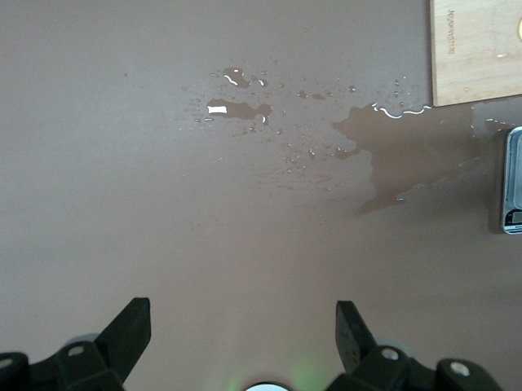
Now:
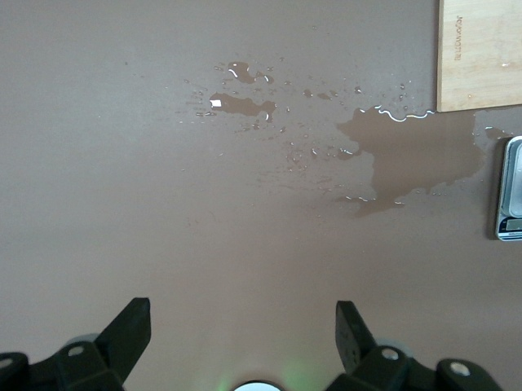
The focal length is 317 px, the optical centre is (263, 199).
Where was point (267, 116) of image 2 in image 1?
[263, 119]
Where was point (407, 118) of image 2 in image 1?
[404, 114]
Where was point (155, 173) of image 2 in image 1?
[157, 180]
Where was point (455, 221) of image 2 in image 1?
[459, 216]
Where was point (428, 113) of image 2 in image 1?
[425, 108]
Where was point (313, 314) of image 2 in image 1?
[319, 314]
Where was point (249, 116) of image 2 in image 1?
[246, 120]
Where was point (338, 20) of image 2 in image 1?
[329, 21]
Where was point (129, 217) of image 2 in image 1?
[134, 223]
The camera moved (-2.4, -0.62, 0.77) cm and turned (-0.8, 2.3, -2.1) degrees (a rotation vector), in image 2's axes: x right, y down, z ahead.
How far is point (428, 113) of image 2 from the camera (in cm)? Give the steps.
Match in image 1: (425, 108)
Lens distortion: small
Without the rotation = (425, 108) rotated by (0.8, -2.3, 2.1) degrees = (413, 111)
Disparity in x = 413 - 428 = -15 px
Pixels from centre = 413 - 263 = 150 px
Depth = (focal length · move right - pixels from centre · move ahead) / disparity = (317 · (-2.4) - 150 · 0.77) / (-15) = (-760.8 - 115.5) / (-15) = -876.3 / (-15) = 58.4 cm
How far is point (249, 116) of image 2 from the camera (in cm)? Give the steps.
Match in image 1: (246, 120)
Lens distortion: small
Without the rotation = (246, 120) rotated by (0.8, -2.3, 2.1) degrees = (236, 114)
Disparity in x = 236 - 249 = -13 px
Pixels from centre = 236 - 263 = -27 px
Depth = (focal length · move right - pixels from centre · move ahead) / disparity = (317 · (-2.4) - (-27) · 0.77) / (-13) = (-760.8 - (-20.79)) / (-13) = -740.01 / (-13) = 56.9 cm
